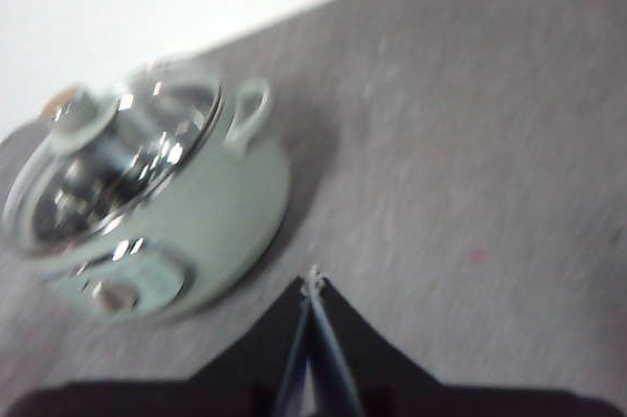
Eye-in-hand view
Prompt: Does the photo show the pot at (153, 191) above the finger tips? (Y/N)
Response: Y.

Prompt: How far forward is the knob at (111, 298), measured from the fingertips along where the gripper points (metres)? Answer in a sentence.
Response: Depth-wise, along the approach, the knob at (111, 298) lies in front of the fingers by 0.214 m.

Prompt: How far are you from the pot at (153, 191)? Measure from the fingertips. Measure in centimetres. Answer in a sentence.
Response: The distance separating the pot at (153, 191) from the fingertips is 25.8 cm.

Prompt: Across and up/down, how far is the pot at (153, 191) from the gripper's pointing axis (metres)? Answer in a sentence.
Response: The in-plane displacement from the gripper axis to the pot at (153, 191) amounts to 0.117 m left and 0.059 m down.

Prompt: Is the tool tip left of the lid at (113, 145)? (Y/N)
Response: N

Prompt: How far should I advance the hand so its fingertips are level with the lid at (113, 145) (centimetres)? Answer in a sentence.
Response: Looking down the gripper's axis, the fingertips are behind the lid at (113, 145) by 31.4 cm.

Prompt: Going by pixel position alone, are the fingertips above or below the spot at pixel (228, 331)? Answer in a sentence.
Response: In the 2D image, the fingertips are above the spot at pixel (228, 331).

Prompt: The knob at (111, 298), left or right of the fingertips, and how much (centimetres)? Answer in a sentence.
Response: The TCP must translate sideways to align with the knob at (111, 298), by 15.6 cm left.

